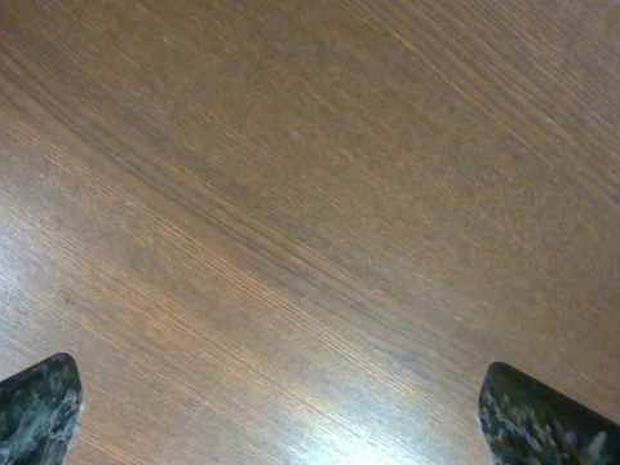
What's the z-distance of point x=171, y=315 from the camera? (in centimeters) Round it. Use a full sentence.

The z-distance from the camera to point x=171, y=315 is 28cm.

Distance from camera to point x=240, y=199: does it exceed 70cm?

No.

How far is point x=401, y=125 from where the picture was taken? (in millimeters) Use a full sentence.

Point x=401, y=125 has a depth from the camera of 279mm.

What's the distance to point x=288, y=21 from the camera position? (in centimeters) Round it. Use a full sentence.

The depth of point x=288, y=21 is 26cm.

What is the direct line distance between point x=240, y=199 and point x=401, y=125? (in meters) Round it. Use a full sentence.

In the real scene, point x=240, y=199 and point x=401, y=125 are separated by 0.12m, point to point.

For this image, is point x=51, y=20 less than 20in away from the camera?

Yes.

